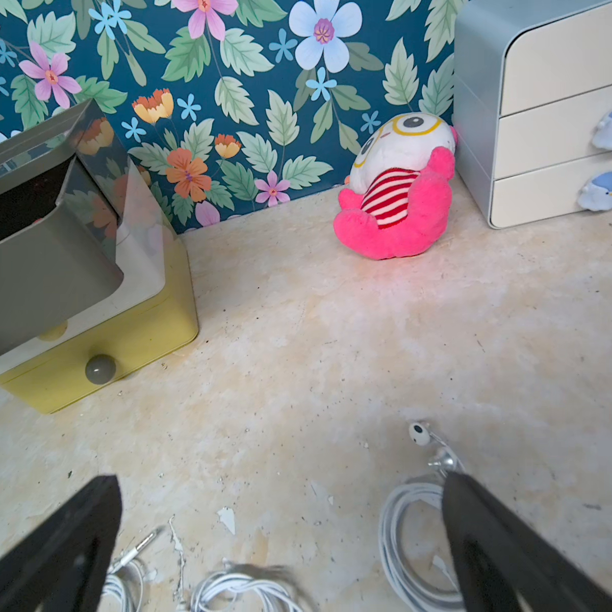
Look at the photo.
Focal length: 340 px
Input: so is the white coils at (402,535) left of the tool tip or what
Yes or no?
Output: No.
Input: If we only count the gripper's forward direction, how far is the white coils at (402,535) from the fingertips?
Output: 2.6 inches.
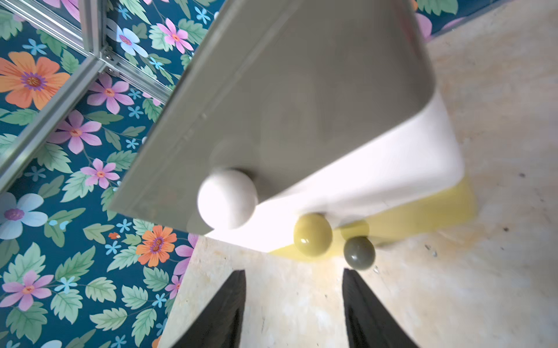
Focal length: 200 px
Input: so is the mustard knob at (312,235) left of the tool tip or what
Yes or no?
Output: No.
Input: If we only count the gripper's forward direction, how far is the mustard knob at (312,235) from the fingertips?
Output: 1.4 inches.
